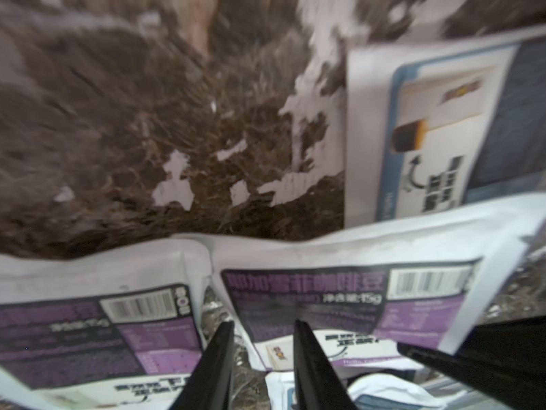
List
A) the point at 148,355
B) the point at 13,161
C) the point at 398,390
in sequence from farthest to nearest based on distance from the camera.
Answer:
the point at 398,390 > the point at 148,355 > the point at 13,161

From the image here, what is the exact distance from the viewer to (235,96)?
7.5 cm

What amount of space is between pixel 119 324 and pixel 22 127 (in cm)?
6.9

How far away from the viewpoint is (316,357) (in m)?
0.07

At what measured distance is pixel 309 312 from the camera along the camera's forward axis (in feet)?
0.33

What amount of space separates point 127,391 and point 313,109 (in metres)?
0.14

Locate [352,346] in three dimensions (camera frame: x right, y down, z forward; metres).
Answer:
(0.041, 0.068, 0.120)

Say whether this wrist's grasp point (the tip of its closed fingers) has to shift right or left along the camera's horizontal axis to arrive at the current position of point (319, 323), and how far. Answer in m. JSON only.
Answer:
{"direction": "right", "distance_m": 0.025}

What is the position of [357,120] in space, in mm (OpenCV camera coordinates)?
(31, -29, 85)

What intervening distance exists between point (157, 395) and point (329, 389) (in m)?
0.10

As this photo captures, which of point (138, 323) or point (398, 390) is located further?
point (398, 390)

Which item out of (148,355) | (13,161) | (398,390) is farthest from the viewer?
(398,390)

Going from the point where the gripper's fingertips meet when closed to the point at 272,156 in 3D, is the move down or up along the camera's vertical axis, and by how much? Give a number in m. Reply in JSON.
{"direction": "up", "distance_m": 0.067}

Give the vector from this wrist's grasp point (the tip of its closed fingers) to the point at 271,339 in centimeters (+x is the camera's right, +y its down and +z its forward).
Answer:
(0.3, 1.1, 1.6)

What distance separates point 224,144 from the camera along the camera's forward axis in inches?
3.17

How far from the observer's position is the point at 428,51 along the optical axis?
82 mm

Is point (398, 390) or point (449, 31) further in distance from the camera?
point (398, 390)

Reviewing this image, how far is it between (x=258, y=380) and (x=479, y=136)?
0.17m

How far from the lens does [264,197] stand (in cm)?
9.3

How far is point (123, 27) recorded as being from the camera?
0.06 meters

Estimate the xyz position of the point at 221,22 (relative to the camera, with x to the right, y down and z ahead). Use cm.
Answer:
(-1.5, -5.0, 6.6)

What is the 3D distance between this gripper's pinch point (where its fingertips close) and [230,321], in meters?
0.01

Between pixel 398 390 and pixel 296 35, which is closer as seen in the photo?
pixel 296 35

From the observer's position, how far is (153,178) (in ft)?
0.26

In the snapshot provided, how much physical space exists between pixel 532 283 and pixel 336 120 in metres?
0.20

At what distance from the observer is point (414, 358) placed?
118mm

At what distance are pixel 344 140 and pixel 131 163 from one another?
0.08m
